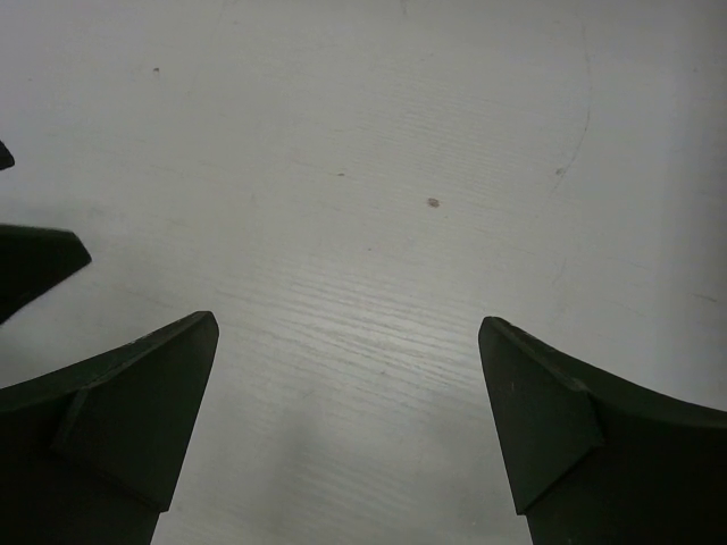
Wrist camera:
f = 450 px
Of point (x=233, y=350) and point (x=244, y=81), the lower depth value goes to point (x=233, y=350).
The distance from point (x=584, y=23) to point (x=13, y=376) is 0.40 m.
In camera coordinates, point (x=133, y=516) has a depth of 0.10 m.
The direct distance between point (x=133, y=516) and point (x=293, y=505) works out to 0.11 m.
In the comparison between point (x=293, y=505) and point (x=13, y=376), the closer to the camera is point (x=293, y=505).
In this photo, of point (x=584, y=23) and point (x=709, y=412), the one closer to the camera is point (x=709, y=412).
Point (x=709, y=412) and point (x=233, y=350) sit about 0.20 m from each other.
